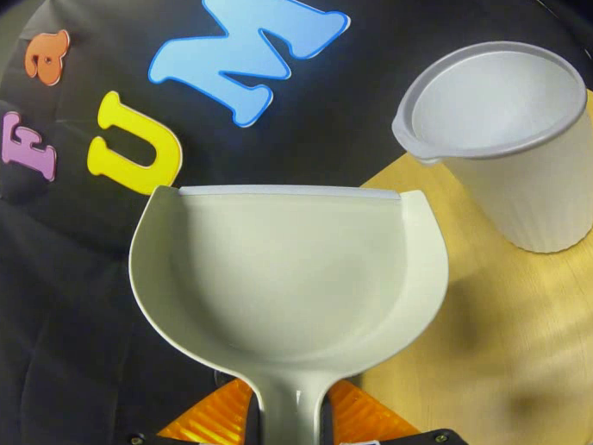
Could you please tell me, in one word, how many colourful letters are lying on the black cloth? Four
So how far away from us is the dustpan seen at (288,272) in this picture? 17.1 centimetres
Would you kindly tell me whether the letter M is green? No, the letter M is blue.
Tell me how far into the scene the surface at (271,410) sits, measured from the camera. 8.9 centimetres
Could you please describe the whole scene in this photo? A pale dustpan is in the foreground, between the orange fingers of a gripper. Behind it, colourful letters lie on a black cloth, and a whitish bucket-like container stands on a light wooden surface to the right.
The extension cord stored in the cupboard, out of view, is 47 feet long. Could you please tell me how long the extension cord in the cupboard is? It is 47 feet long.
